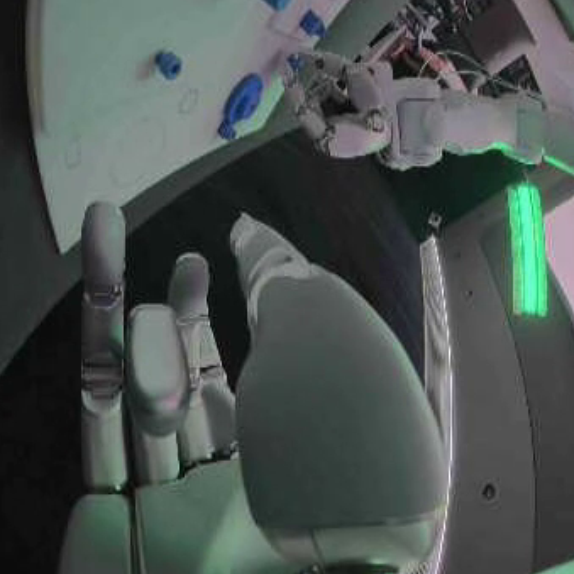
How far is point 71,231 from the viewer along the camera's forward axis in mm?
140

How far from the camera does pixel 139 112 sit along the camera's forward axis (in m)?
0.14

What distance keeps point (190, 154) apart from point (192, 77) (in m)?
0.11

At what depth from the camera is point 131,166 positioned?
0.17 metres

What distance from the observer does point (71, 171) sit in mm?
107

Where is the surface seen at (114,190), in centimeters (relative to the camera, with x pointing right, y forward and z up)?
(-15.7, 16.9, 7.9)

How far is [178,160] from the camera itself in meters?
0.25

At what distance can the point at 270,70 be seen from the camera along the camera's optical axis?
26.6cm

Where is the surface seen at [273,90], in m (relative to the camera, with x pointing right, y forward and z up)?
(-0.013, 0.329, 0.258)

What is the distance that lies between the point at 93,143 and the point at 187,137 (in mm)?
129

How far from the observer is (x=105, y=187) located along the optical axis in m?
0.15

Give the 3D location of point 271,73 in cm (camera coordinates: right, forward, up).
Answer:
(-1.2, 27.6, 24.2)

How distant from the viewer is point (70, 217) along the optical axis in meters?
0.13

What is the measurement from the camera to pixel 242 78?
230mm
